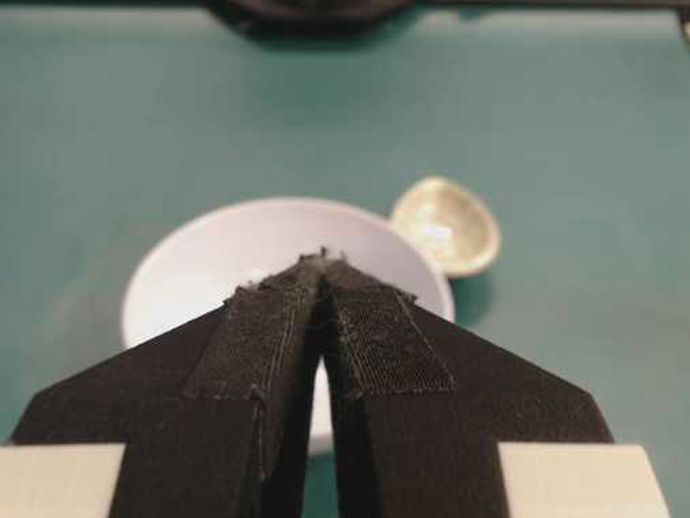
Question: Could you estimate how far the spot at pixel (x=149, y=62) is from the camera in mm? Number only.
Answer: 643

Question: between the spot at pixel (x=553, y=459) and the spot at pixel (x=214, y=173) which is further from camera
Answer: spot at pixel (x=214, y=173)

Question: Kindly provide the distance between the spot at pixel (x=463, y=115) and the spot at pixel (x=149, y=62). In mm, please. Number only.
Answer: 235

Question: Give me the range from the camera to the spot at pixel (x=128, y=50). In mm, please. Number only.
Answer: 653

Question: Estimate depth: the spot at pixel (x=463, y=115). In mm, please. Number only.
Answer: 606

